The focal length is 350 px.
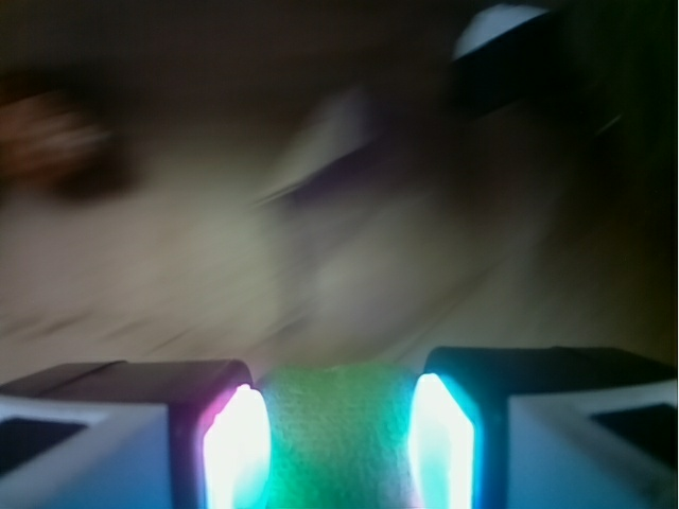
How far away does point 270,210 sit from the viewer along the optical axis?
101 mm

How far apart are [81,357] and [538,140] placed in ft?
0.461

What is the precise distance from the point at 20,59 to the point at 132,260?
78 millimetres

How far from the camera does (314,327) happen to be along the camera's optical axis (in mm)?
91

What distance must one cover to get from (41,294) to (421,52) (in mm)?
131

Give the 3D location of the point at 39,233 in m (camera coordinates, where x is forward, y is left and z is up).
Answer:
(0.104, 0.089, 0.008)

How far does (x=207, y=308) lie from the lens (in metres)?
0.095

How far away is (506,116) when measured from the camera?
0.094 meters

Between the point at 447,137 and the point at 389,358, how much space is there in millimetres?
62

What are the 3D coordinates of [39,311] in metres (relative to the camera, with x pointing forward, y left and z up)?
(0.097, 0.083, -0.015)

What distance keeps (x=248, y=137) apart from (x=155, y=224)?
3.8 centimetres

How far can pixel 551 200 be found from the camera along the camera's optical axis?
0.092 metres

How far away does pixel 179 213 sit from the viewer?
0.103 meters

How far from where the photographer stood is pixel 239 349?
9.1 centimetres

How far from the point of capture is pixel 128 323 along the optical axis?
0.095 meters

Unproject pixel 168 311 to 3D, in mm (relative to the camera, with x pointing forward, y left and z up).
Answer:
(95, 42, -14)

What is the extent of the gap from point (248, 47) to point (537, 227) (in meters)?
0.096

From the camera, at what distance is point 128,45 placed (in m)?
0.101
